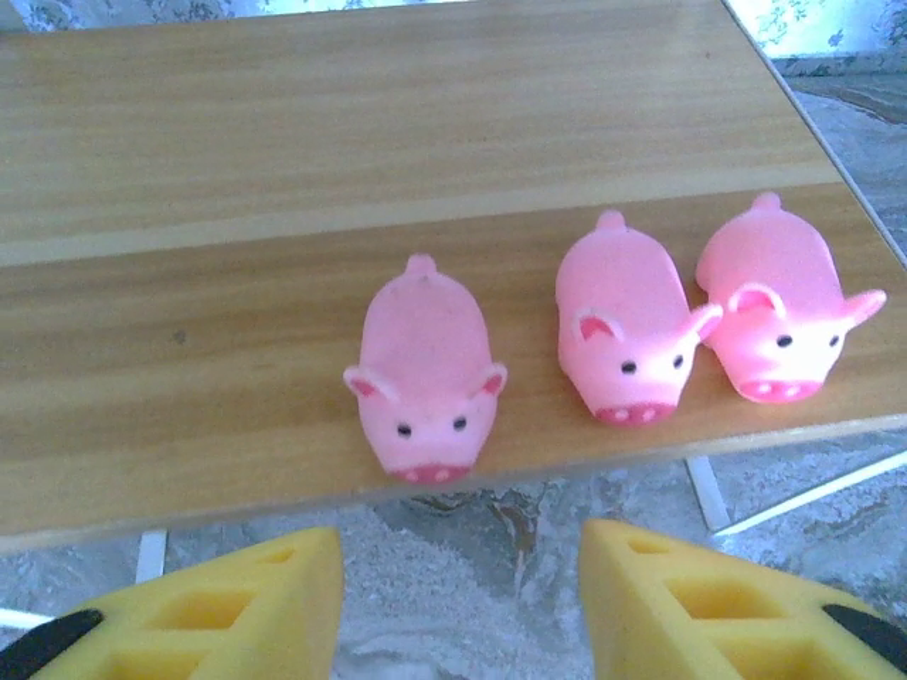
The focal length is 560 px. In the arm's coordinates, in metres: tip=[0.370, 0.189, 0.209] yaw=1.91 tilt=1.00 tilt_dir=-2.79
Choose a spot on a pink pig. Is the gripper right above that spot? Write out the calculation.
Pink pig: at (631, 333)
Where the gripper would land: (470, 636)
Gap right in the picture: about 0.037 m
Gap up in the picture: about 0.043 m
Picture right, in the arm's axes = (cos(yaw), sin(yaw)) = (cos(1.91), sin(1.91)) = (-0.333, 0.943)
Picture up, in the arm's axes = (-sin(yaw), cos(yaw)) = (-0.943, -0.333)
Move = gap right * picture right + gap up * picture up = 0.037 * (-0.333, 0.943) + 0.043 * (-0.943, -0.333) = (-0.053, 0.021) m
New position = tip + move = (0.370, 0.189) + (-0.053, 0.021) = (0.317, 0.210) m
Length of the move = sqrt((-0.053)^2 + 0.021^2) = 0.057 m
Lined up (within 0.02 m)? 0.057 >= 0.02, so no
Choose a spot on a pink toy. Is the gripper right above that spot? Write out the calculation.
Pink toy: at (767, 265)
Where the gripper would land: (470, 636)
Gap right in the picture: about 0.073 m
Gap up in the picture: about 0.062 m
Picture right, in the arm's axes = (cos(yaw), sin(yaw)) = (cos(1.91), sin(1.91)) = (-0.333, 0.943)
Picture up, in the arm's axes = (-sin(yaw), cos(yaw)) = (-0.943, -0.333)
Move = gap right * picture right + gap up * picture up = 0.073 * (-0.333, 0.943) + 0.062 * (-0.943, -0.333) = (-0.083, 0.048) m
New position = tip + move = (0.370, 0.189) + (-0.083, 0.048) = (0.287, 0.237) m
Length of the move = sqrt((-0.083)^2 + 0.048^2) = 0.096 m
Lined up (within 0.02 m)? 0.096 >= 0.02, so no
